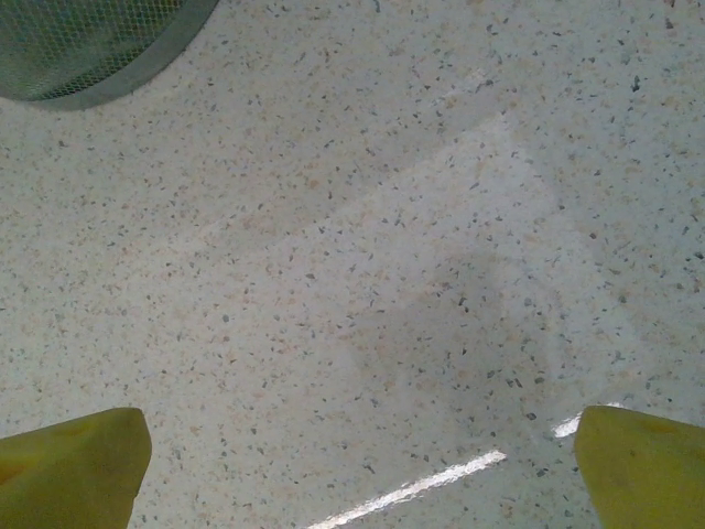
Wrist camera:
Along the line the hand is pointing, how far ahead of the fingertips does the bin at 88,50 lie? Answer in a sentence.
Looking down the gripper's axis, the fingertips are behind the bin at 88,50 by 15.2 centimetres.
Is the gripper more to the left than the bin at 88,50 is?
no
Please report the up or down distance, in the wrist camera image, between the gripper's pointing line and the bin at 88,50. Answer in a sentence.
Viewed through the wrist-mounted camera, the bin at 88,50 is displaced vertically from the gripper's boresight by 7.6 centimetres up.
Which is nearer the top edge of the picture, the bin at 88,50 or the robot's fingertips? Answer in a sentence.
The bin at 88,50 is closer to the top edge than the robot's fingertips.
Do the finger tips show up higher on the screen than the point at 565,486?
Yes.
